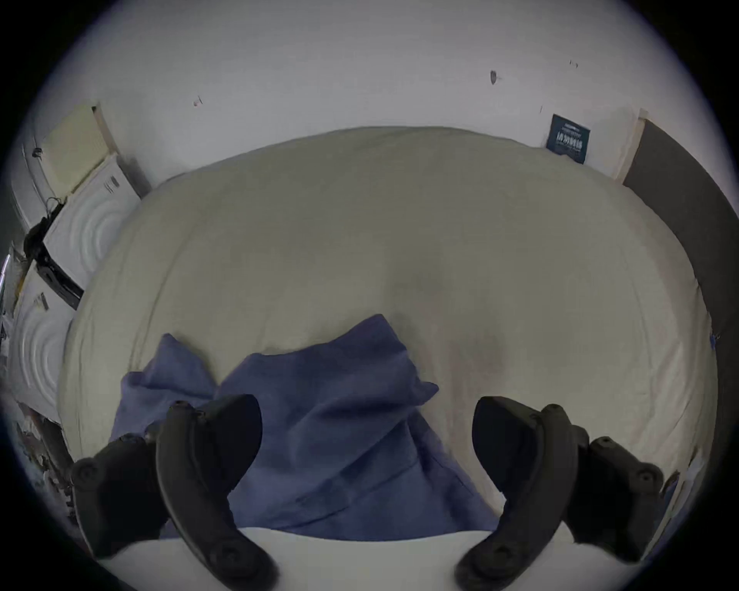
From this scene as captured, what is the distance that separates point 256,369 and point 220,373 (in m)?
0.042

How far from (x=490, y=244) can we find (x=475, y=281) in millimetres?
60

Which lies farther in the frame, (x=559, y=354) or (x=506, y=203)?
(x=506, y=203)

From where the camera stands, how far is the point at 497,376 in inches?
5.58

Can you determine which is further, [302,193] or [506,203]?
[302,193]

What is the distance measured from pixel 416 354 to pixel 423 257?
0.323 feet

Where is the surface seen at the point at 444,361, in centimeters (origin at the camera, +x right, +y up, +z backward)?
(5.6, -4.9, -15.4)

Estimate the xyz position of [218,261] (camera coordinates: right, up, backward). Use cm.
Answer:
(-20.0, 4.6, -24.4)

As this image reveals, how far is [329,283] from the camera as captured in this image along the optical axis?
0.204 metres

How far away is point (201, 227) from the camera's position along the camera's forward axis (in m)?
0.306

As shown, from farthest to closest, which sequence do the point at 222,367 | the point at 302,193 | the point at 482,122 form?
the point at 482,122 > the point at 302,193 > the point at 222,367

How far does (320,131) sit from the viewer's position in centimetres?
55.7

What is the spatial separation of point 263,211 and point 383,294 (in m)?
0.241

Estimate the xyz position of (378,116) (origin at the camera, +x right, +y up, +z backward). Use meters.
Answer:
(0.026, 0.533, -0.508)

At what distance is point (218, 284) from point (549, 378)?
350mm

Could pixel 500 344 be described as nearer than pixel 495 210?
Yes

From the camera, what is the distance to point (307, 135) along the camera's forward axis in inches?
22.25

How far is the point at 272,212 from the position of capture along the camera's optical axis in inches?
11.34

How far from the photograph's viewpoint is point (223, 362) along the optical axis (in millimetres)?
168

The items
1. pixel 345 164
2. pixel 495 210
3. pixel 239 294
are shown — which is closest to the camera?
pixel 239 294

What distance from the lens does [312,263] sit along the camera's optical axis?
220 mm

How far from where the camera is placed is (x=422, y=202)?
0.261 meters

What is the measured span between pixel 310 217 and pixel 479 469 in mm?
315
